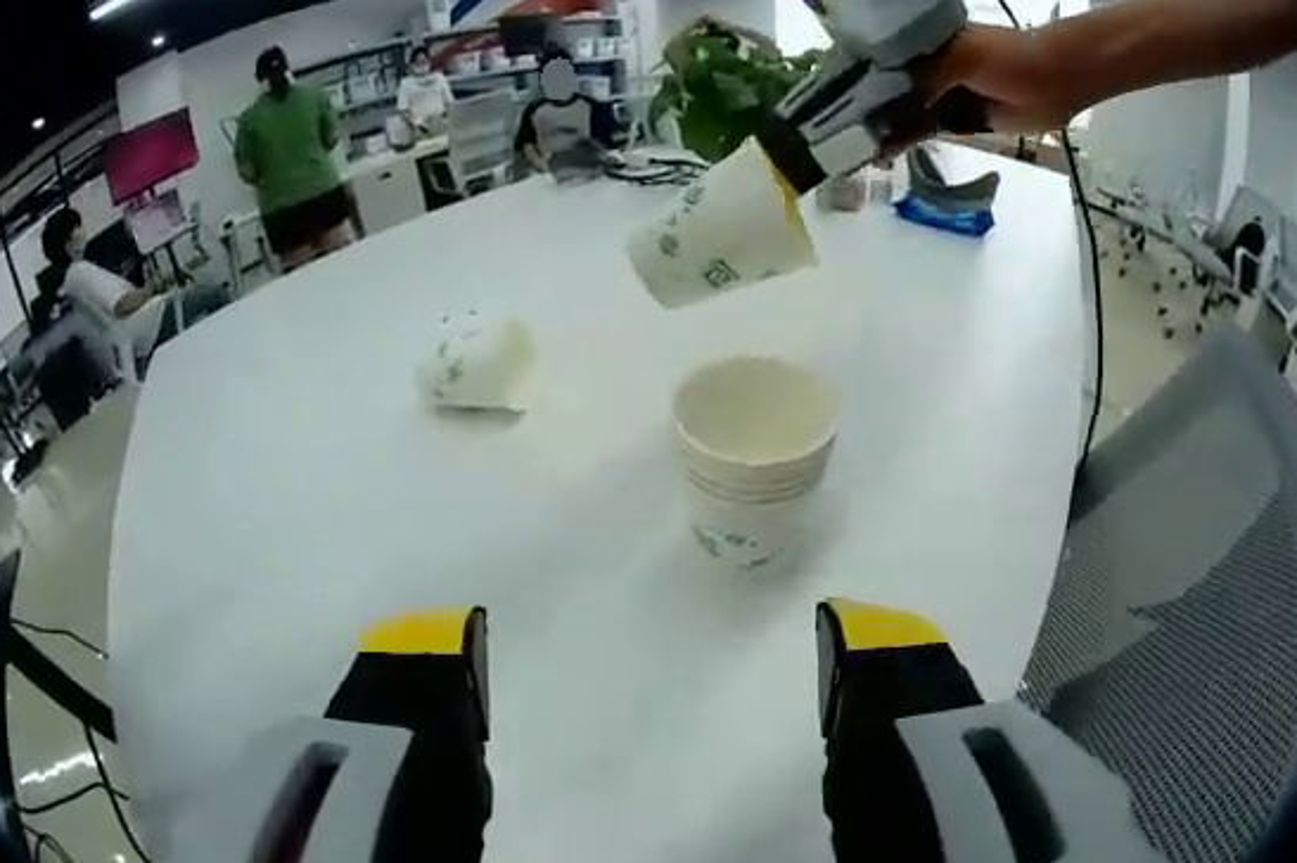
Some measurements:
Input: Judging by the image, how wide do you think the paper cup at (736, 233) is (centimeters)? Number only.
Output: 6.1
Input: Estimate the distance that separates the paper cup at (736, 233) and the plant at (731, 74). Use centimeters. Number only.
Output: 62.3
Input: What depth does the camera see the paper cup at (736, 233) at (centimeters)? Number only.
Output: 23.5
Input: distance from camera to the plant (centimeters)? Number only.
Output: 69.0
